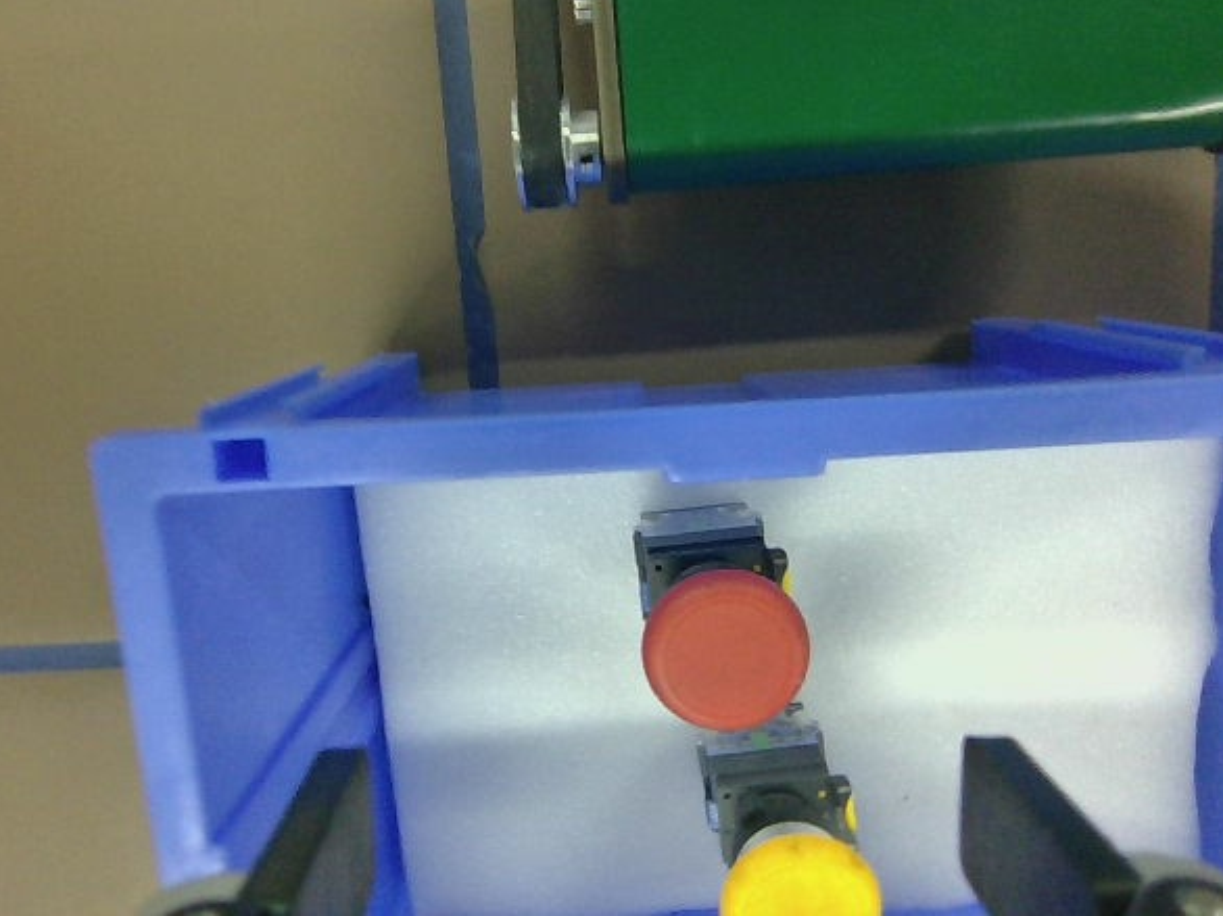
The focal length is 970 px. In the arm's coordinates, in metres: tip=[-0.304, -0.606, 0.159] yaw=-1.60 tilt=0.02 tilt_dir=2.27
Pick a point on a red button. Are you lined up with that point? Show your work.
Red button: pixel (725, 635)
Going straight down, the gripper lands at: (643, 616)
Gap right in the picture ≈ 0.019 m
Gap up in the picture ≈ -0.002 m
Picture right, in the arm's axes = (cos(yaw), sin(yaw)) = (cos(-1.60), sin(-1.60)) = (-0.029, -1.000)
Picture up, in the arm's axes = (-sin(yaw), cos(yaw)) = (1.000, -0.029)
Move = gap right × picture right + gap up × picture up = 0.019 × (-0.029, -1.000) + (-0.002) × (1.000, -0.029) = (-0.003, -0.019) m
New position = tip + move = (-0.304, -0.606) + (-0.003, -0.019) = (-0.307, -0.625) m
Distance to move = √((-0.003)² + (-0.019)²) = 0.019 m
Lined up (within 0.02 m)? 0.019 < 0.02, so yes
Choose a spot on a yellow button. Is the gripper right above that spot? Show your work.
Yellow button: pixel (796, 875)
Going straight down, the gripper lands at: (643, 616)
Gap right in the picture ≈ 0.035 m
Gap up in the picture ≈ -0.061 m
Picture right, in the arm's axes = (cos(yaw), sin(yaw)) = (cos(-1.60), sin(-1.60)) = (-0.029, -1.000)
Picture up, in the arm's axes = (-sin(yaw), cos(yaw)) = (1.000, -0.029)
Move = gap right × picture right + gap up × picture up = 0.035 × (-0.029, -1.000) + (-0.061) × (1.000, -0.029) = (-0.062, -0.033) m
New position = tip + move = (-0.304, -0.606) + (-0.062, -0.033) = (-0.366, -0.639) m
Distance to move = √((-0.062)² + (-0.033)²) = 0.070 m
Lined up (within 0.02 m)? 0.070 ≥ 0.02, so no
